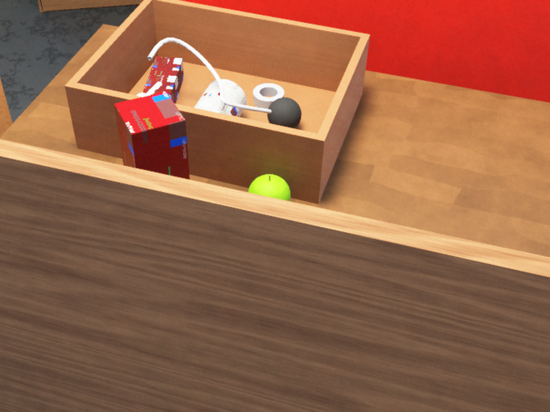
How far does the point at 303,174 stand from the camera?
107.0 cm

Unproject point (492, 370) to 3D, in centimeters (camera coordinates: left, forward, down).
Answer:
(-18.2, 61.9, 13.8)

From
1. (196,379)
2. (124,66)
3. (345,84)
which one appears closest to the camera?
(196,379)

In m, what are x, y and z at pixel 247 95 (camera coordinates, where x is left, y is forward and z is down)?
(0.048, 1.293, -0.194)

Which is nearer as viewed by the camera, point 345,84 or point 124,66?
point 345,84

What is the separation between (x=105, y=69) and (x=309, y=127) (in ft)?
1.13

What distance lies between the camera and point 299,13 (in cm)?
162.6

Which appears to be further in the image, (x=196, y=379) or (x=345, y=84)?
(x=345, y=84)

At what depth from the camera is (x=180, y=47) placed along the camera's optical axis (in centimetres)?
134.5

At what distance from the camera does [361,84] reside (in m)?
1.26

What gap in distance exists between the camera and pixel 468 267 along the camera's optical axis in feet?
1.80

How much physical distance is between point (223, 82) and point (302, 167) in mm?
234

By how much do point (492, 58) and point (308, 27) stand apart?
0.52 meters

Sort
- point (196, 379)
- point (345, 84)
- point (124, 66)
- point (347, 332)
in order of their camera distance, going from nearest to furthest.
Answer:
point (347, 332), point (196, 379), point (345, 84), point (124, 66)

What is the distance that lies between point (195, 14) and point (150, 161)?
423 mm

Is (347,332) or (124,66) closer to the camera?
(347,332)

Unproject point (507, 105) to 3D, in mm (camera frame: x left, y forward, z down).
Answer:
(-407, 1295, -175)

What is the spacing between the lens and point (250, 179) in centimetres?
110.9

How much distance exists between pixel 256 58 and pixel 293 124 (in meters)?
0.19

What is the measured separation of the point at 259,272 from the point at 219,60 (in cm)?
79.1

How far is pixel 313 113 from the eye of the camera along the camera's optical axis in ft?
4.13

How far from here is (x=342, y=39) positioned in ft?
4.05

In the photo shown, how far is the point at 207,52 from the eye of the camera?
1.33 metres
